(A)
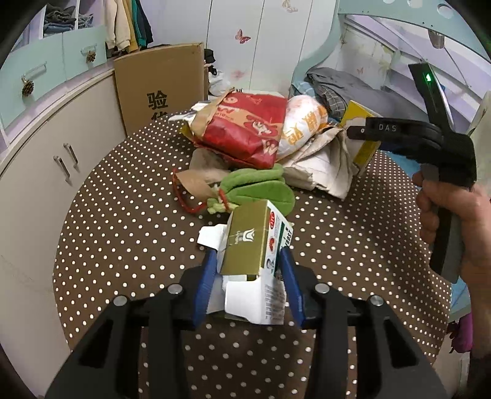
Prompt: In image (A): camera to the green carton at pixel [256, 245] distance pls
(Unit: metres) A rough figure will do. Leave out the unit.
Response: 0.11

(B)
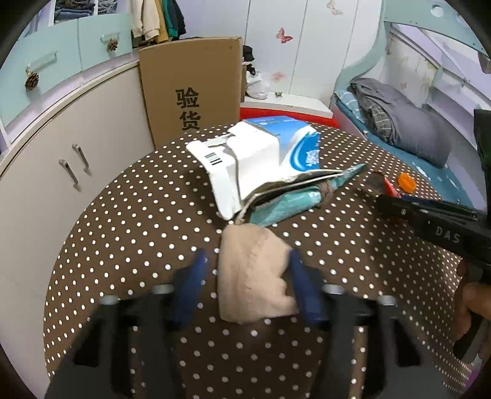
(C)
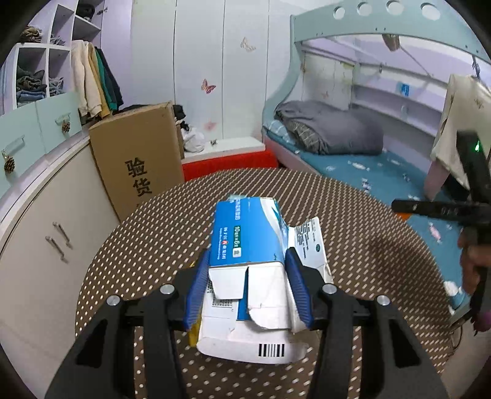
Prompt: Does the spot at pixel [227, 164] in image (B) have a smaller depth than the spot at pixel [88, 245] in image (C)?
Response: yes

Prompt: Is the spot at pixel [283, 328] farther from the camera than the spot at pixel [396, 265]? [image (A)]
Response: no

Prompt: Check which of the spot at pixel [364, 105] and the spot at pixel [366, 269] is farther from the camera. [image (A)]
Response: spot at pixel [364, 105]

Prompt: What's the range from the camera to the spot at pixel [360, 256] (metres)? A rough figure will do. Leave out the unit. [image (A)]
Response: 0.17

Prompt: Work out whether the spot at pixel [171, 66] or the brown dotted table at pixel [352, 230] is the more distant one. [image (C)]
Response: spot at pixel [171, 66]

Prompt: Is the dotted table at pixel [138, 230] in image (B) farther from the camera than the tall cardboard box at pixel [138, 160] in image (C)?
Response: no

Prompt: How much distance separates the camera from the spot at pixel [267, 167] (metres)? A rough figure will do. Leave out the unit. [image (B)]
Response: 0.14

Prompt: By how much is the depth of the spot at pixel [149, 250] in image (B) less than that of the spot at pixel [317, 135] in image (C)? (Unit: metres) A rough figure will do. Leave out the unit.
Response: 1.04

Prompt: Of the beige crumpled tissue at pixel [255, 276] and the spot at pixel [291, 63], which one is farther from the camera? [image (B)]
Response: spot at pixel [291, 63]

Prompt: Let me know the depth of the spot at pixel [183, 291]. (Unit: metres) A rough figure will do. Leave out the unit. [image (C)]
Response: 0.08

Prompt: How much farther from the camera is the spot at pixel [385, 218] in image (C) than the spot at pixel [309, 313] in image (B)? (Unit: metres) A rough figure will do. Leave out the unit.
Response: 0.23

